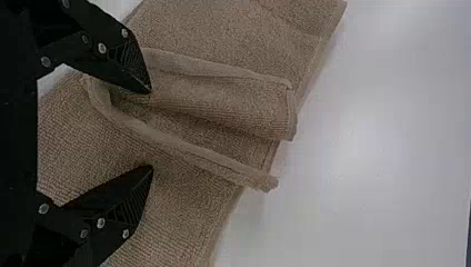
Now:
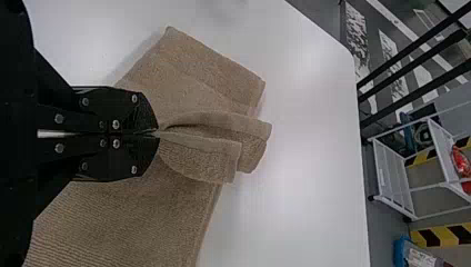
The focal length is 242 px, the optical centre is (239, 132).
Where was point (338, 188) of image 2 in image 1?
[432, 158]
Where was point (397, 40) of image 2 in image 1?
out of view
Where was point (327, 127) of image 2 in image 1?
[428, 74]
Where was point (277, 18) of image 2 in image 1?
out of view
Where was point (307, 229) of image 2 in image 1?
[378, 204]
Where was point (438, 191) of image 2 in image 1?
out of view
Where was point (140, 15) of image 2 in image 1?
out of view
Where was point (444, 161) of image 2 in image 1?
out of view
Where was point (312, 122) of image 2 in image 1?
[407, 66]
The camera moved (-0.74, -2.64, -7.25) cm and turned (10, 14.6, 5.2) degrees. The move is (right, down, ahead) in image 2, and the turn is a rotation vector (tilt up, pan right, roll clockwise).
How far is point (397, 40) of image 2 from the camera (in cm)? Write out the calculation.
Match in image 1: out of view, so can't triangulate
Depth by eye: about 411.2 cm
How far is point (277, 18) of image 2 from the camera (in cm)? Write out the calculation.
Match in image 1: out of view, so can't triangulate
Depth by eye: about 57.3 cm
